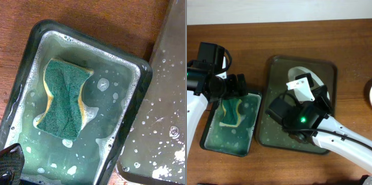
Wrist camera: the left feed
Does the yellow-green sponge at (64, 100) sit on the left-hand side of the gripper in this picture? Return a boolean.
True
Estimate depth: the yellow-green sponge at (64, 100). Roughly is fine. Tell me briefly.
It's about 10 inches away.
